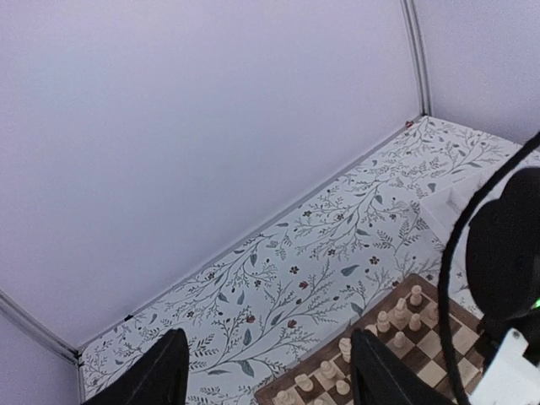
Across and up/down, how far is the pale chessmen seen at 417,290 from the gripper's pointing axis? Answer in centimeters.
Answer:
Go 19.7cm right and 16.6cm down.
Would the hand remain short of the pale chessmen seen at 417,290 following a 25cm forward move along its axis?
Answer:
no
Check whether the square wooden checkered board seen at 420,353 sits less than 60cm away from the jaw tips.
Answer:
yes
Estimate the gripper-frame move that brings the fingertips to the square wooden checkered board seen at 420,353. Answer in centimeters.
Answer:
It's 18.8cm right, 21.0cm down and 11.5cm forward.
